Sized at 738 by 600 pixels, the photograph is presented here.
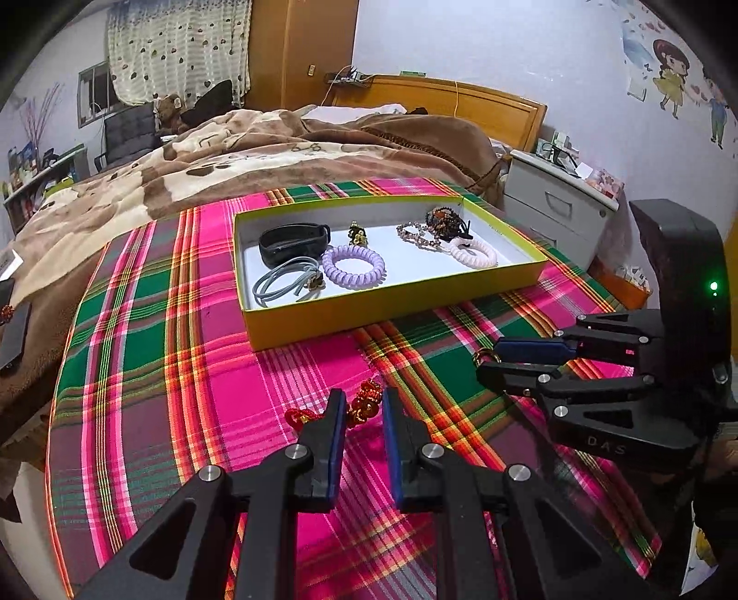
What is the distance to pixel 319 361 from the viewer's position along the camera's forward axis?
17.2 cm

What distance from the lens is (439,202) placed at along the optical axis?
1.073ft

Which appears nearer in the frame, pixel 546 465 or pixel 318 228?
pixel 546 465

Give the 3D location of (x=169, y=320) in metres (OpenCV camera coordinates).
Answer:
(-0.149, -0.002, 0.179)

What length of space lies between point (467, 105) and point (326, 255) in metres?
1.415

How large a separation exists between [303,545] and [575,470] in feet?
0.539

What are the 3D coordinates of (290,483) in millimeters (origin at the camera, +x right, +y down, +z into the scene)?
(-20, 42, 64)

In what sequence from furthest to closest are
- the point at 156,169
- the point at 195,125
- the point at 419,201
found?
the point at 195,125 → the point at 156,169 → the point at 419,201

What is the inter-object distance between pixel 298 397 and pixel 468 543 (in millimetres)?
125

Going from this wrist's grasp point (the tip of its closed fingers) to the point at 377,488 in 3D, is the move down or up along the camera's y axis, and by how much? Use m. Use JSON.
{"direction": "down", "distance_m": 0.045}

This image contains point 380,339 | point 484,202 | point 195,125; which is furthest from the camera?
point 195,125

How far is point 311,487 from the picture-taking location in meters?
0.065

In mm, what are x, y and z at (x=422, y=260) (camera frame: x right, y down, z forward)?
(54, -59, 262)

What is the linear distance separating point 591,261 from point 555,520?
99.5 centimetres

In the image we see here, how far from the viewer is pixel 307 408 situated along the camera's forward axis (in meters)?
0.147

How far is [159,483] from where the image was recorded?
10.0 centimetres

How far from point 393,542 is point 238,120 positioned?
1497 millimetres

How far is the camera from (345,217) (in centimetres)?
29.1

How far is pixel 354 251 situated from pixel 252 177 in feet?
1.601

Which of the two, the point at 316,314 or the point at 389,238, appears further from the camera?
the point at 389,238

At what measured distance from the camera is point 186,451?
117mm

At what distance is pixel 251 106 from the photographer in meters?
1.721

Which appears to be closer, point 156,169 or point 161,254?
point 161,254

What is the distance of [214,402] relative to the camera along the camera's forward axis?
0.141 meters

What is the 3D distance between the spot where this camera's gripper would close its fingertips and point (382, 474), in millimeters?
42

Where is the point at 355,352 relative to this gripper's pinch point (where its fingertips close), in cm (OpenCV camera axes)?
(-0.6, -1.5, 4.9)

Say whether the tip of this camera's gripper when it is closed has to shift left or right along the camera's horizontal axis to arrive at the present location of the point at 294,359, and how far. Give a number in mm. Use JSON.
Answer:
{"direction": "left", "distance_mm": 44}
